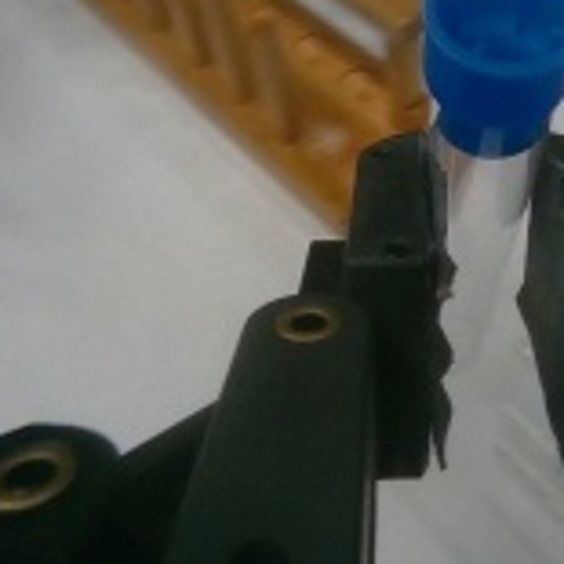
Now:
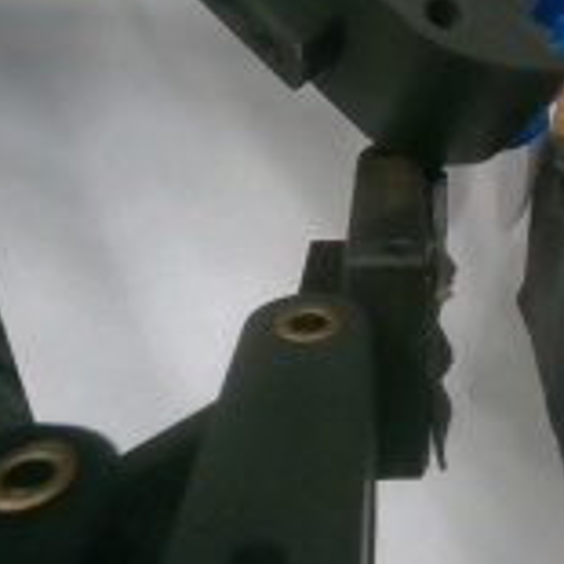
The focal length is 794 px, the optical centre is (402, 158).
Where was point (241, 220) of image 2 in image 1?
[32, 291]
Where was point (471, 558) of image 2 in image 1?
hidden
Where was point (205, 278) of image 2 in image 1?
[1, 343]
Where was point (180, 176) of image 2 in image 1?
out of view
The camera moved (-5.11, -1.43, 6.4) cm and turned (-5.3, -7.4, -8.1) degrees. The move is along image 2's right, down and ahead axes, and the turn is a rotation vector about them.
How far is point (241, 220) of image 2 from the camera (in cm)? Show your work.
Same point in image 1: (32, 291)
Lens distortion: small
With the camera's turn undone = (32, 291) rotated by (5.3, 7.4, 8.1) degrees = (144, 169)
Disparity in x = 144 - 241 = -97 px
Pixels from centre = 144 - 402 = -258 px
Depth = (focal length · move right - pixels from centre · move ahead) / disparity = (794 · (-5.11) - (-258) · 6.4) / (-97) = (-4057.34 - (-1651.2)) / (-97) = -2406.14 / (-97) = 24.8 cm
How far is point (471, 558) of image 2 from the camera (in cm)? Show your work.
Same point in image 1: hidden, so can't triangulate
Depth by eye ≈ 18.5 cm
